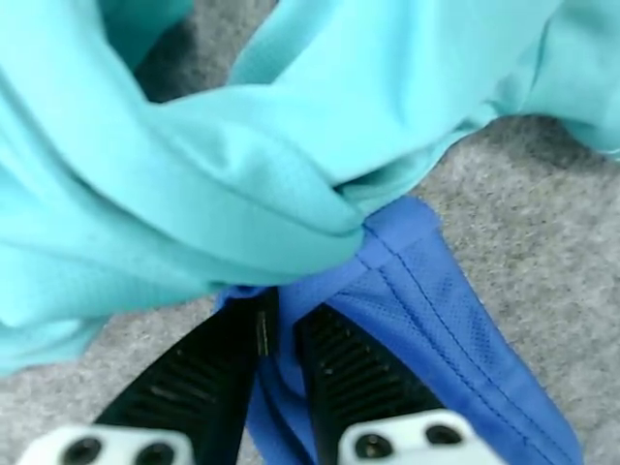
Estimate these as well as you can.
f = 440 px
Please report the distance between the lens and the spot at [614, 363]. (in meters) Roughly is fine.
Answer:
Around 0.14m.
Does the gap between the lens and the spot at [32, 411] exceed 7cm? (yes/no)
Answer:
Yes
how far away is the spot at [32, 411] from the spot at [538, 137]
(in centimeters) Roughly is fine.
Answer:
It comes to 16cm.
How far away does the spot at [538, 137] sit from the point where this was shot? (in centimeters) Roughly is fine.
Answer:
Roughly 11cm.
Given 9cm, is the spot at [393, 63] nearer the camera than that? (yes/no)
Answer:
Yes
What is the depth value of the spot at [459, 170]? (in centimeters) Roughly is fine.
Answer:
Looks like 11cm.
